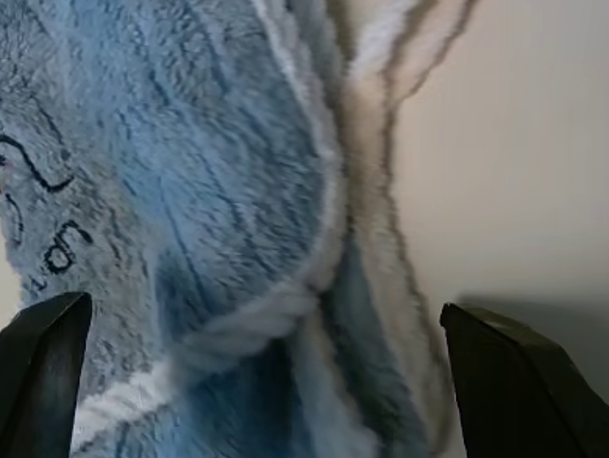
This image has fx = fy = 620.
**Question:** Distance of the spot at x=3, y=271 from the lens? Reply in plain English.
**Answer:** The spot at x=3, y=271 has a depth from the camera of 0.201 metres.

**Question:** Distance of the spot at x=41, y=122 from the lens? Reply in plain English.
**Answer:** The spot at x=41, y=122 has a depth from the camera of 0.201 metres.

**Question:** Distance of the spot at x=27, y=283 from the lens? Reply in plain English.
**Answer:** The spot at x=27, y=283 has a depth from the camera of 0.194 metres.

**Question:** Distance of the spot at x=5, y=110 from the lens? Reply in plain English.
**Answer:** The spot at x=5, y=110 has a depth from the camera of 0.210 metres.

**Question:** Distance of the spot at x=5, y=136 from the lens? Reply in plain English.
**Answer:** The spot at x=5, y=136 has a depth from the camera of 0.206 metres.

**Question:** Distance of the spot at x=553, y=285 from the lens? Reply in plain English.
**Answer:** The spot at x=553, y=285 has a depth from the camera of 0.126 metres.

